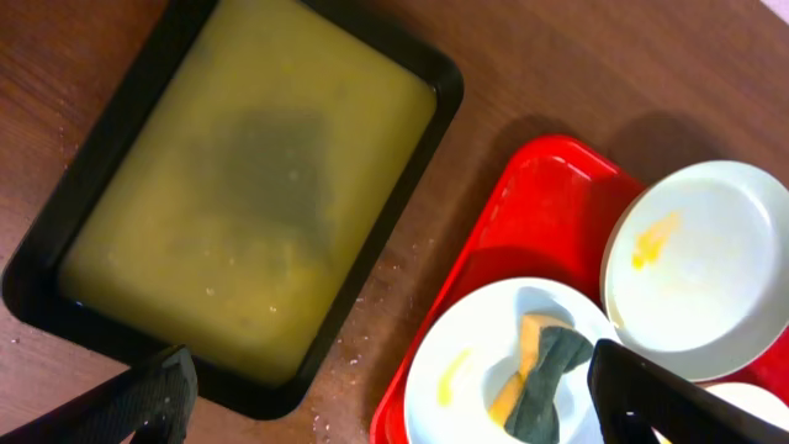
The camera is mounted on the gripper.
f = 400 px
<question>in this photo, which way does the black tray at <42, 308> have to slide to end up at the red tray at <562, 195>: right or left?</question>
<answer>Right.</answer>
<question>Up or down in the image: which way must the red tray at <562, 195> move to reach the black tray at <42, 308>?</question>
<answer>Down.</answer>
<question>On the screen, to get to the red tray at <562, 195>, which vertical direction does the white plate at <475, 327> need to take?</question>
<answer>Up.</answer>
<question>From the gripper, is the white plate at <475, 327> toward the right or left edge of the image?</question>
<answer>Right.</answer>
